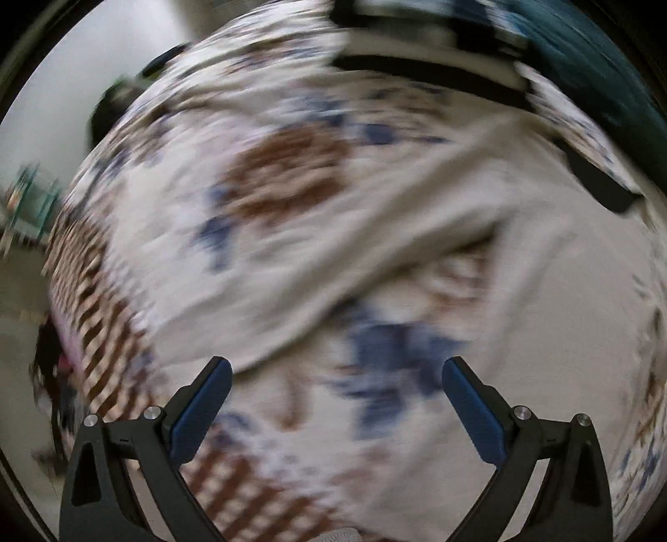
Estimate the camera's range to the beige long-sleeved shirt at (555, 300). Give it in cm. Roughly 19.3 centimetres
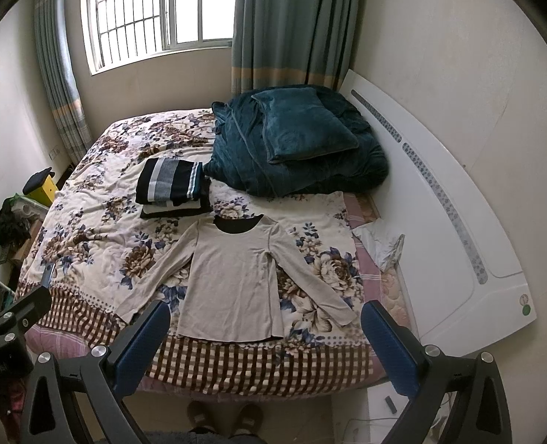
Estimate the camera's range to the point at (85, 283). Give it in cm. Roughly 62.5 centimetres
